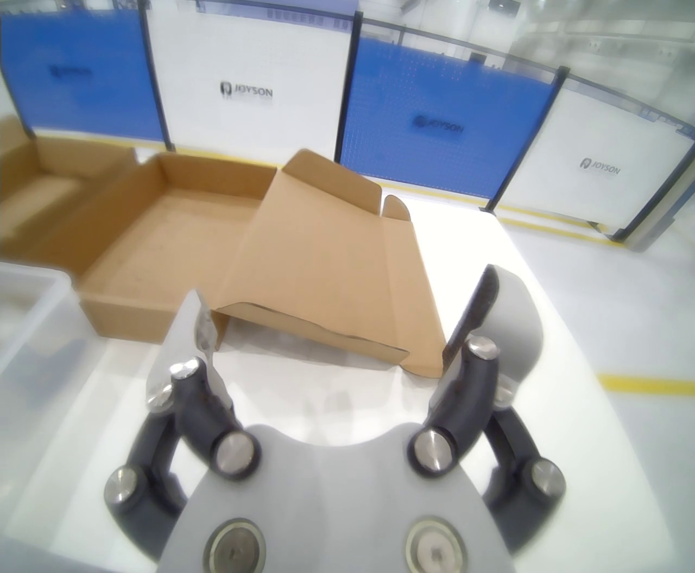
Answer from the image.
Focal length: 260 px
[request] Work out which of the point at (581, 279) and the point at (271, 174) is closer to the camera.
[reply] The point at (271, 174) is nearer.
[request] At what distance from the camera does the bench at (542, 381) appear?
[reply] Depth: 12.1 in.
[request] Depth of the point at (221, 113) from the viewer?
[reply] Somewhere near 81.2 in.
[request] Find the distance between the point at (274, 134) and the camera.
[reply] Roughly 84.6 in from the viewpoint.
[request] Is the point at (594, 272) set back farther from the camera than the point at (377, 469)? Yes or no?
[reply] yes
